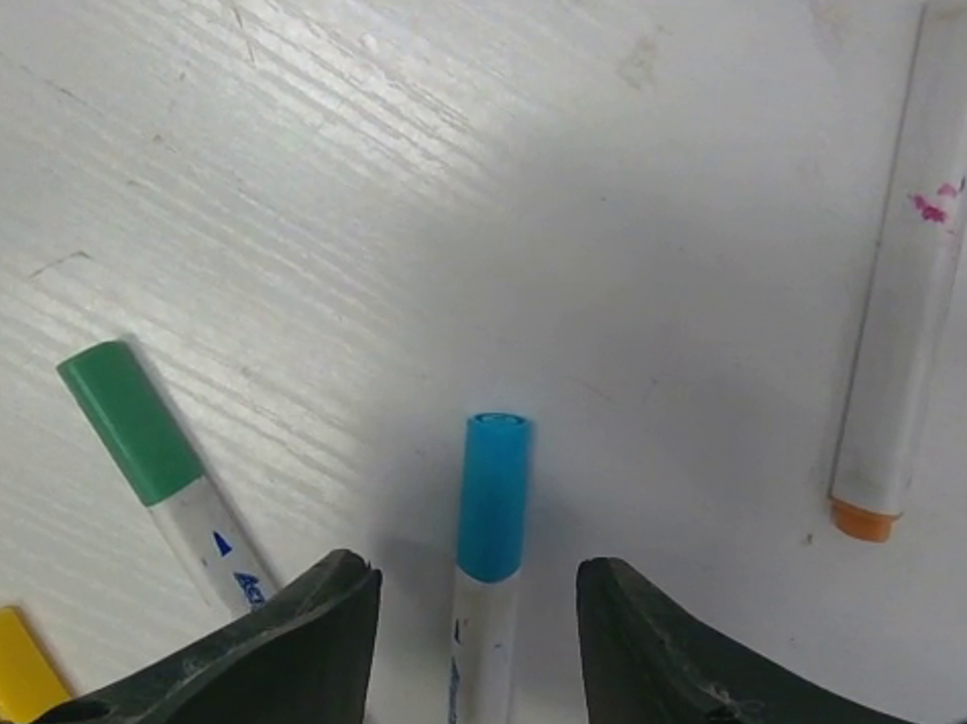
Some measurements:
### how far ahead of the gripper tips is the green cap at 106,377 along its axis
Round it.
3 cm

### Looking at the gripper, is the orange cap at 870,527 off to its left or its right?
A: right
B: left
A

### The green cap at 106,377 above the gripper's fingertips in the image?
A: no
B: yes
B

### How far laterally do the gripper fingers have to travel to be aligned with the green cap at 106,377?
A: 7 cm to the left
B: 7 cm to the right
A

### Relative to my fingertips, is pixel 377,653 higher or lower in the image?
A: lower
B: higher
A

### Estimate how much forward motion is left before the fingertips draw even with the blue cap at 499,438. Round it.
2 cm

